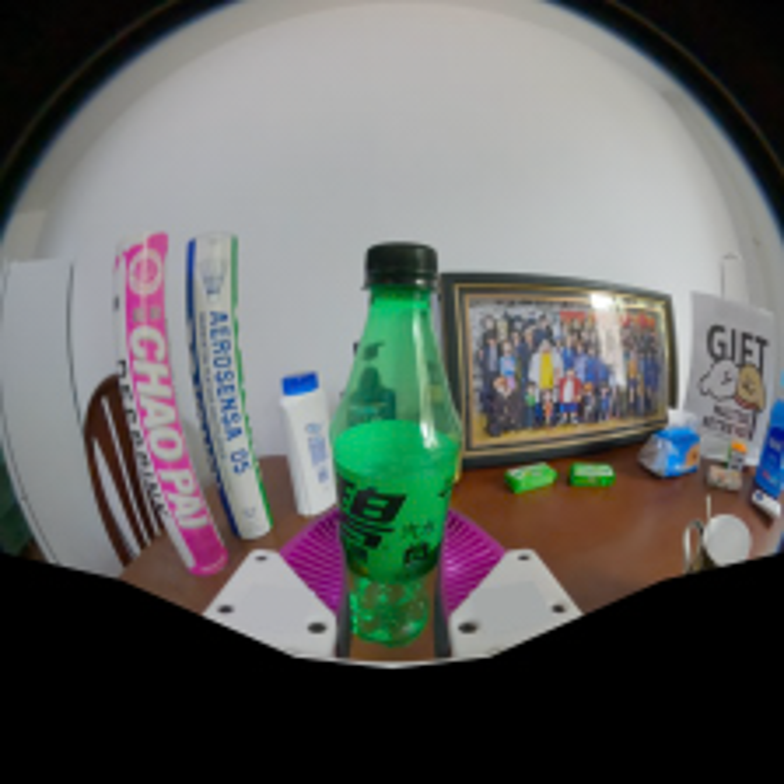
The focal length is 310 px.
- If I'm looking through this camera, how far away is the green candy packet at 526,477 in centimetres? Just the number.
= 44.7
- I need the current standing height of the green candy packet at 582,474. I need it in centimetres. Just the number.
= 2.4
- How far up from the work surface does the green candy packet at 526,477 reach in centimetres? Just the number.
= 2.5
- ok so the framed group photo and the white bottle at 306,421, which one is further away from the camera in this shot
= framed group photo
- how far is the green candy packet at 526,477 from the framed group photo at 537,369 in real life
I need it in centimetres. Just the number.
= 20.4
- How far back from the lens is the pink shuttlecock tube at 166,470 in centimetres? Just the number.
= 24.1
